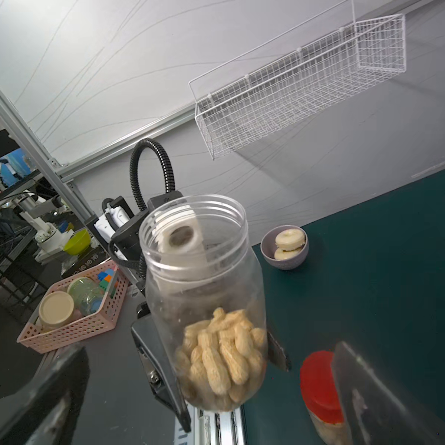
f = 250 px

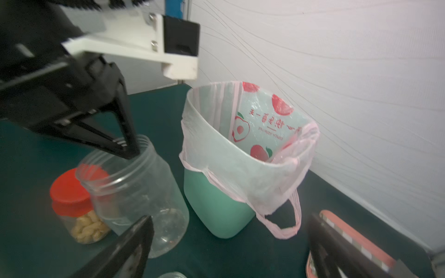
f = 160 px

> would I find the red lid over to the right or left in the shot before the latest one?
right
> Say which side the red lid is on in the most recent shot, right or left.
left
